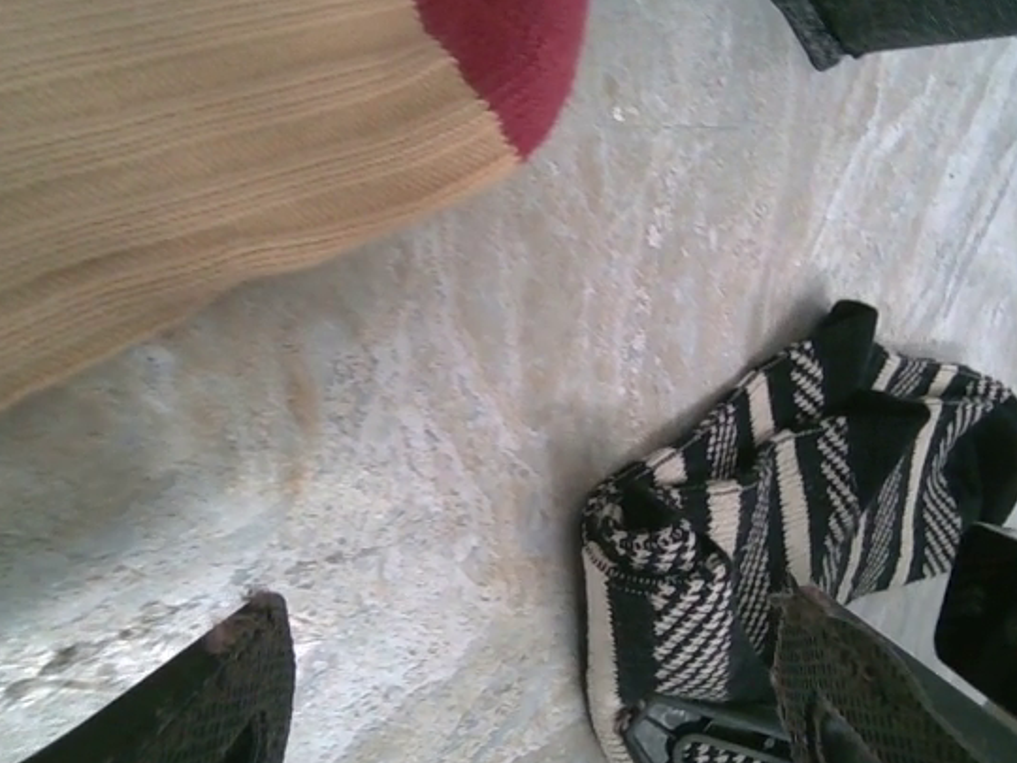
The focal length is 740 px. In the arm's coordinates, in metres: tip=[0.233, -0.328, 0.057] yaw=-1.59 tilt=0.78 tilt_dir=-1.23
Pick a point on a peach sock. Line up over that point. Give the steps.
Peach sock: pixel (153, 127)
Spot straight below the gripper: (342, 514)
Error right in the picture: about -0.028 m
Error up in the picture: about 0.063 m
Picture right, in the arm's axes = (cos(yaw), sin(yaw)) = (cos(-1.59), sin(-1.59)) = (-0.019, -1.000)
Picture up, in the arm's axes = (-sin(yaw), cos(yaw)) = (1.000, -0.019)
Move = error right * picture right + error up * picture up = -0.028 * (-0.019, -1.000) + 0.063 * (1.000, -0.019) = (0.064, 0.027) m
Goal = tip + move = (0.233, -0.328) + (0.064, 0.027) = (0.297, -0.301) m
Length of the move = sqrt(0.064^2 + 0.027^2) = 0.069 m
Lined up to begin with (within 0.02 m)? 0.069 >= 0.02, so no
